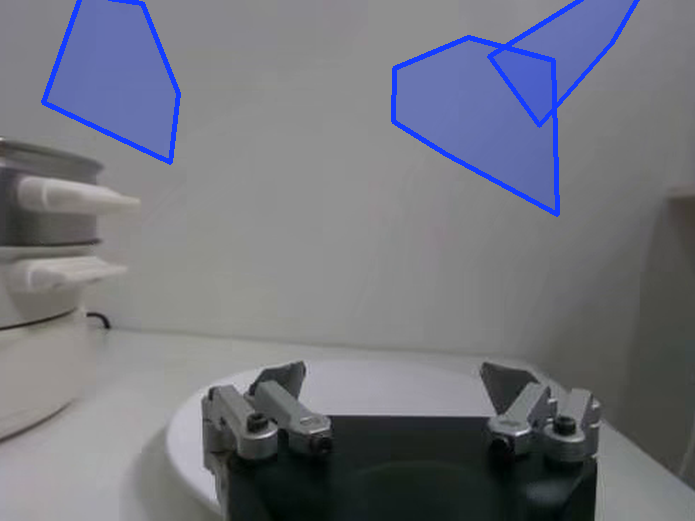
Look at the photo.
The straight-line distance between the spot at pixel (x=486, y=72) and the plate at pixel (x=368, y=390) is 488 millimetres.
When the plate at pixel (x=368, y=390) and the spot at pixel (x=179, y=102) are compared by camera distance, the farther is the spot at pixel (x=179, y=102).
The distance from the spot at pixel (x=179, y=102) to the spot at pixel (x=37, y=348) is 438 millimetres.
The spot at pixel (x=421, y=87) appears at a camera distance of 678 millimetres.
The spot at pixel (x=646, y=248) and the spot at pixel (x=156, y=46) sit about 797 millimetres from each other.
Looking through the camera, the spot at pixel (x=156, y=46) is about 683 millimetres away.
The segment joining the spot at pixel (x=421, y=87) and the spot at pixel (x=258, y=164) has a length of 266 millimetres.
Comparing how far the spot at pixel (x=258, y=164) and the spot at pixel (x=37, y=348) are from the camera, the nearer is the spot at pixel (x=37, y=348).
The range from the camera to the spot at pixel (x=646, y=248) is 695 millimetres.
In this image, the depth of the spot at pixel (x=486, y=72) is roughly 675 millimetres.
